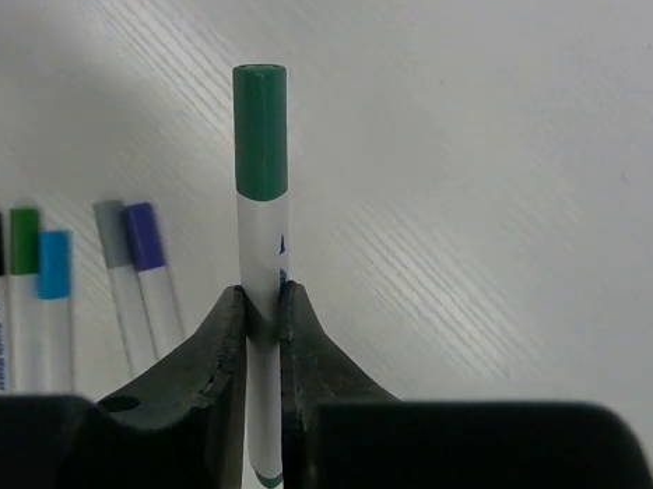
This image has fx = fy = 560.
Operator: camera to the spot at <190, 134> distance pls
Robot: About 9.6 inches
Operator: How far does the spot at <614, 280> lie from the point of view of this shot?
Robot: About 10.3 inches
Operator: Quick one: depth of the spot at <223, 60>?
Robot: About 9.5 inches
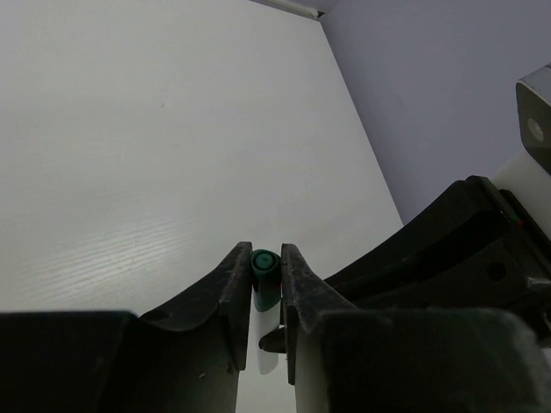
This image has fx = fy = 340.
Operator: camera to the spot at <174, 94> distance pls
Robot: About 16.1 inches
Operator: How far does the spot at <254, 205> lie from the point of view of this shot?
Robot: About 17.4 inches
Operator: Quick one: depth of the spot at <103, 89>?
Robot: About 13.8 inches
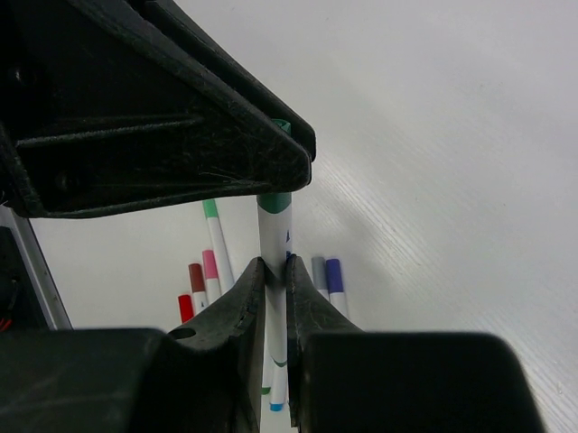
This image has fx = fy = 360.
Operator: camera to the spot at <468, 297> distance pls
Robot: About 11.0 inches
Operator: How far does the spot at <140, 27> lie from the point of view of this shot?
Robot: About 3.5 inches
Operator: Quick one: depth of the spot at <542, 118>?
Robot: About 11.6 inches
